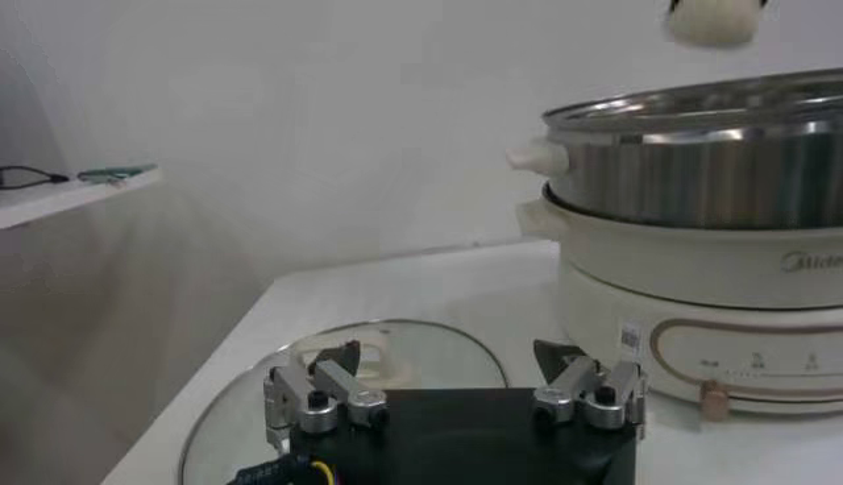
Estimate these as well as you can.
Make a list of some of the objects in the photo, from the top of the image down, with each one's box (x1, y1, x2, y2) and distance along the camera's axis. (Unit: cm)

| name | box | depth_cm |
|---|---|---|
| stainless steel steamer pot | [528, 70, 843, 231] | 24.4 |
| white electric cooker | [508, 71, 843, 419] | 27.2 |
| black cable | [0, 165, 70, 191] | 65.6 |
| white shelf | [0, 169, 162, 229] | 42.4 |

